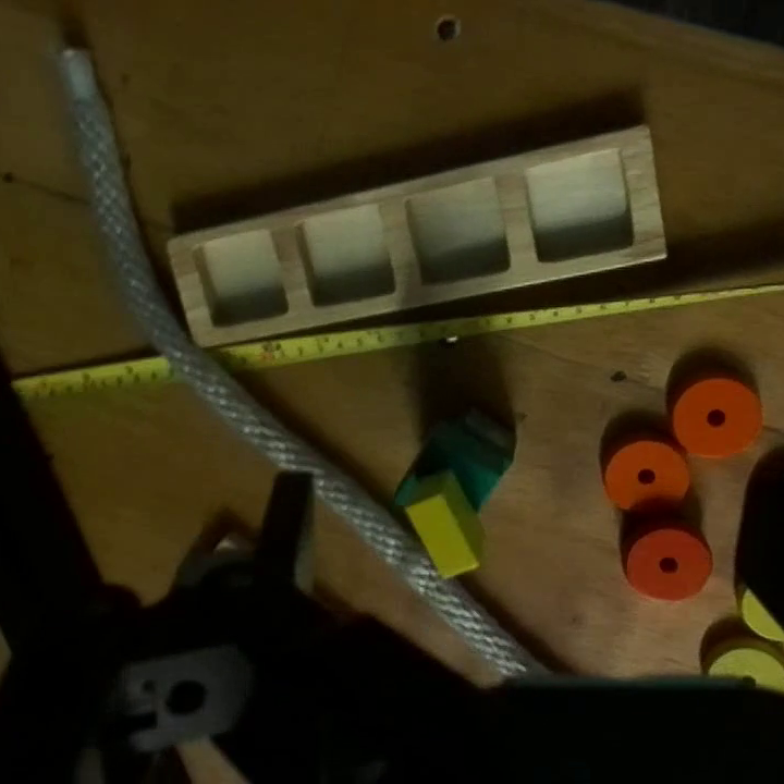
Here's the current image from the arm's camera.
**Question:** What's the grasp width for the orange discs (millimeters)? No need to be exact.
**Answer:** 37

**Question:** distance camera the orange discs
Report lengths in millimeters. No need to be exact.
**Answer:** 343

